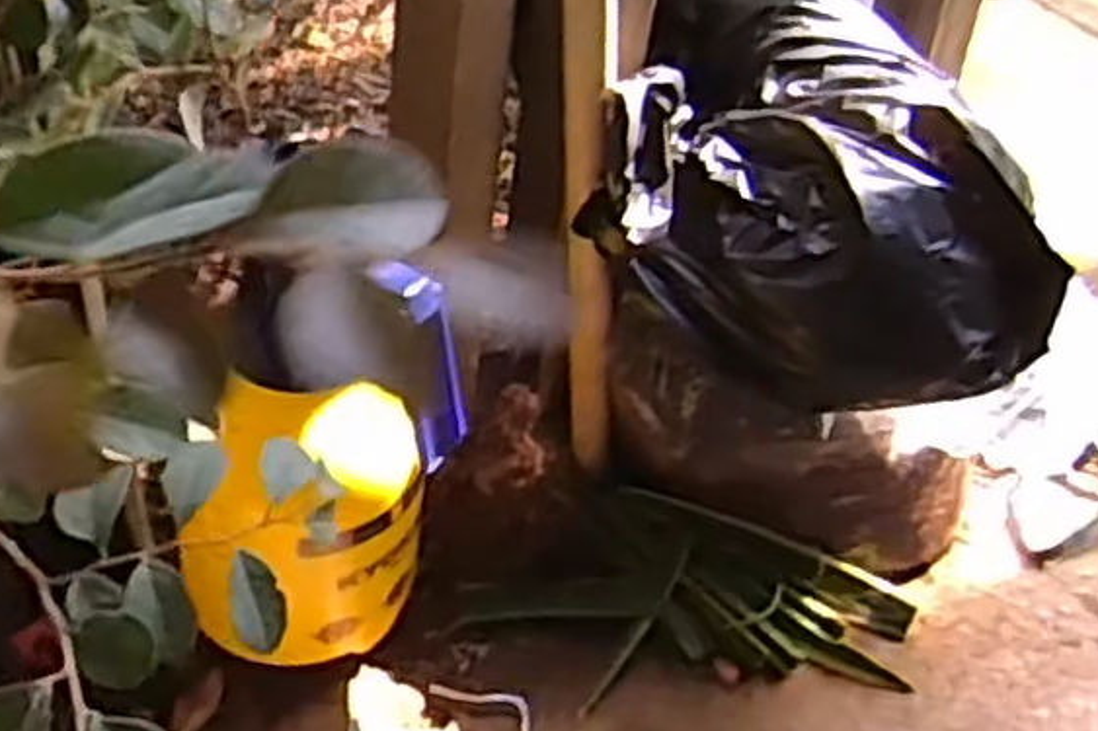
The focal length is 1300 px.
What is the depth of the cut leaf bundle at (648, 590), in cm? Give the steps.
Edges: (438, 631), (915, 606)
Real span ≈ 28.8 cm
Span in the image = √((915 - 438)² + (631 - 606)²) = 478 px
Distance = focal length · real span / span in the image = 1300 · 28.8 / 478 = 78.3 cm
